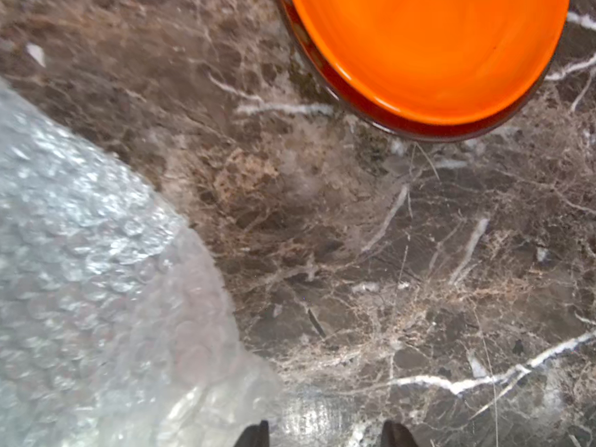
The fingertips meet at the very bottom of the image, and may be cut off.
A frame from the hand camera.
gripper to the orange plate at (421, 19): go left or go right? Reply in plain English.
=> The orange plate at (421, 19) lies to the gripper's right.
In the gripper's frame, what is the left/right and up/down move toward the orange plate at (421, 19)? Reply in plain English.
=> To line the gripper up with the orange plate at (421, 19) in its own frame, it should move 1.9 inches to the right and 4.1 inches up.
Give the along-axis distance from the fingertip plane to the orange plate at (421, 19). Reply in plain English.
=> Ignoring sideways offset, the orange plate at (421, 19) is ahead of the fingertips along the gripper's pointing direction by 5.6 inches.
